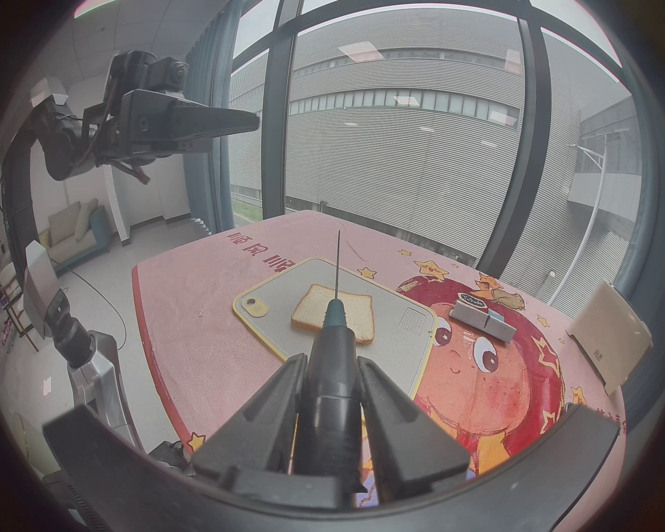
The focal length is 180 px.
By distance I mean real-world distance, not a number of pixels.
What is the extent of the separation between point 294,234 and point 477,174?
0.815 metres

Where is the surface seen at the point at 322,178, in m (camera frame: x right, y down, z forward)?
(-0.057, -0.578, 1.125)

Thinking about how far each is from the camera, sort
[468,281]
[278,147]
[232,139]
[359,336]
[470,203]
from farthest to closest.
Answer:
[232,139] → [278,147] → [470,203] → [468,281] → [359,336]

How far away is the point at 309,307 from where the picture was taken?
0.788ft

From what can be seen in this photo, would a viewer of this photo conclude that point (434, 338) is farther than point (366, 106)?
No

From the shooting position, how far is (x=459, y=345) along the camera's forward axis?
0.216 metres

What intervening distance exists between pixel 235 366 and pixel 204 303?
0.124 meters

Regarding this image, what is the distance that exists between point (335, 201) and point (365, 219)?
0.805 feet

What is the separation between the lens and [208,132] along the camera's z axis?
0.104 m

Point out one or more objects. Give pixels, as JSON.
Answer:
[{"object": "cream toaster", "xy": [610, 335]}]

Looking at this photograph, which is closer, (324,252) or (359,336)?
(359,336)

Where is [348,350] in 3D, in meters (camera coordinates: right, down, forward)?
(0.008, 0.040, 0.082)

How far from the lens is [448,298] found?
30.6 cm

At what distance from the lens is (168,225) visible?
2373mm

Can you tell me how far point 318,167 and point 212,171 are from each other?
3.707 ft

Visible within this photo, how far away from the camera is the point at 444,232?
808 mm

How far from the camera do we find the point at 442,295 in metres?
0.313

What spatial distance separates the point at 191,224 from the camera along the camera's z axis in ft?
7.900
